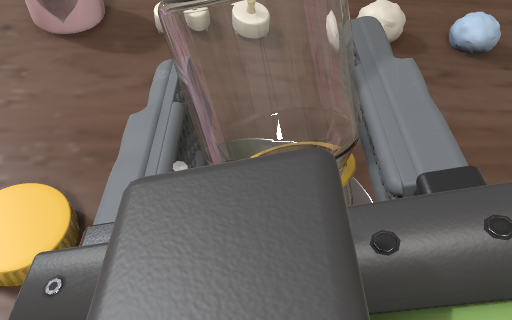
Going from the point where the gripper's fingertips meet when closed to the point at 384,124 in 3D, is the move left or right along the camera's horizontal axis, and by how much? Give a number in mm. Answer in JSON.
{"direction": "right", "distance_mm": 26}

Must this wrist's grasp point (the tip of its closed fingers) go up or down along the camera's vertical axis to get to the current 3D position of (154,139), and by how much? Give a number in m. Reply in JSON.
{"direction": "down", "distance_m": 0.027}

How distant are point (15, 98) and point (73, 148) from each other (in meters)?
0.066

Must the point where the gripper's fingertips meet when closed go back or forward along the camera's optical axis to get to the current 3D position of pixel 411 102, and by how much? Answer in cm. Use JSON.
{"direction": "back", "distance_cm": 5.1}

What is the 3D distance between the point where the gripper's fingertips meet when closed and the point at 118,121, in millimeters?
151

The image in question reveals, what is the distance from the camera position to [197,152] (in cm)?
14.5

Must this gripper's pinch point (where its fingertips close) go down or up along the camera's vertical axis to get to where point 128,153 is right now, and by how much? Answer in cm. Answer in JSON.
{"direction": "down", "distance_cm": 3.1}

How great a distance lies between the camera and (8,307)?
7.45 inches

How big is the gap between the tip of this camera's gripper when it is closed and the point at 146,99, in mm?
155

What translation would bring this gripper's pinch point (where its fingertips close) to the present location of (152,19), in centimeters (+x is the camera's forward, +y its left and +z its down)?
(19.7, 9.4, -8.7)

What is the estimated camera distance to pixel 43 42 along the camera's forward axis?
320 mm

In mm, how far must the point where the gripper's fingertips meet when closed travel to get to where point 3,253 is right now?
148

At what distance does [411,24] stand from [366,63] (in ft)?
0.964

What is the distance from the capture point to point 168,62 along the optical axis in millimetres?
148

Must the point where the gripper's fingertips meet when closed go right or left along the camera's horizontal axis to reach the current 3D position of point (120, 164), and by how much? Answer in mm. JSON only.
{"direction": "left", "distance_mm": 43}

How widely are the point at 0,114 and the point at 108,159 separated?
0.084 meters

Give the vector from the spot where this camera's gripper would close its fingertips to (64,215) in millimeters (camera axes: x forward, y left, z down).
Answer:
(51, 101, 61)

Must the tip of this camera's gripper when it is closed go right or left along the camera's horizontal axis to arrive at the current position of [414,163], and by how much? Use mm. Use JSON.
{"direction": "right", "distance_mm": 29}

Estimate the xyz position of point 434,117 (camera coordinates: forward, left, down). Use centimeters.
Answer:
(9.8, -4.2, -1.0)

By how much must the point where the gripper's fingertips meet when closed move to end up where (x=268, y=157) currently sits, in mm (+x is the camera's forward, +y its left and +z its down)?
(-98, 4, 33)
